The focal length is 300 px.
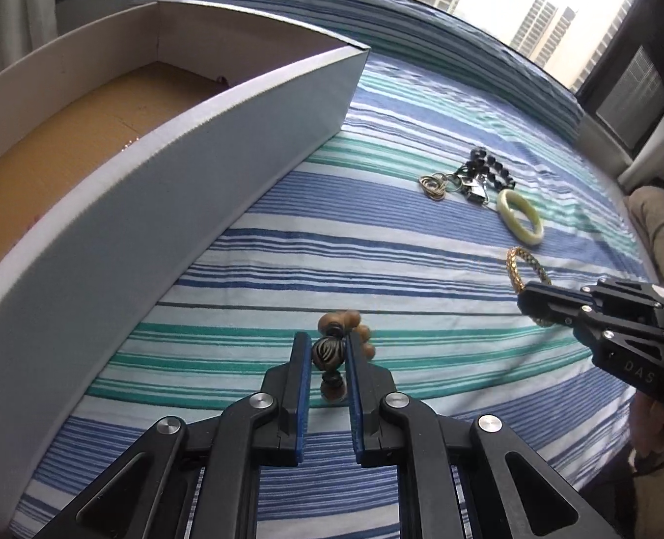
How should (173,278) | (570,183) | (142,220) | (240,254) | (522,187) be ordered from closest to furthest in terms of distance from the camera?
(142,220) < (173,278) < (240,254) < (522,187) < (570,183)

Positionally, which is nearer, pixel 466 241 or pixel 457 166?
pixel 466 241

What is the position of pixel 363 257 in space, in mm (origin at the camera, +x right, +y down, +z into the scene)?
(24, -9, 225)

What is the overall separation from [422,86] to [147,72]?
441mm

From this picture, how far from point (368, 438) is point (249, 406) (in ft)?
0.108

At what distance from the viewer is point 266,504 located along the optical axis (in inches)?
4.90

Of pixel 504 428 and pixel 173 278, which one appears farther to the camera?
pixel 173 278

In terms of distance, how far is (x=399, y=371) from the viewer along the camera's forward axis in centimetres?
18.7

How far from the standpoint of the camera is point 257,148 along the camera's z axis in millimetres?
174

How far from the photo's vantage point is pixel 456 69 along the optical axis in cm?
53.4

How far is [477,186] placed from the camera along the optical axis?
30.4 cm

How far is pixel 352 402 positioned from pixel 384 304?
0.131 metres

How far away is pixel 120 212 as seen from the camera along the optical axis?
0.098 meters

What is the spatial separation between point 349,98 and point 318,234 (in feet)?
0.483

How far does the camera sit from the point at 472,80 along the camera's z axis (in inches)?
21.58

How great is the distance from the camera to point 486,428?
6.4cm

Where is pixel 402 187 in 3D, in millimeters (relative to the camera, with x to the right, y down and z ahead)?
(69, -78, 280)

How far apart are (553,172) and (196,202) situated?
0.572m

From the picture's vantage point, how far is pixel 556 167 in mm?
481

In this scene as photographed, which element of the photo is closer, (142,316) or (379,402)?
(379,402)

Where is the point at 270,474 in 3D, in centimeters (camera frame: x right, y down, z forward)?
(-3.2, 11.0, 13.4)

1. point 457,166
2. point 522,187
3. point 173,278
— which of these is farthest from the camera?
point 522,187

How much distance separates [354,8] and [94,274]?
623mm
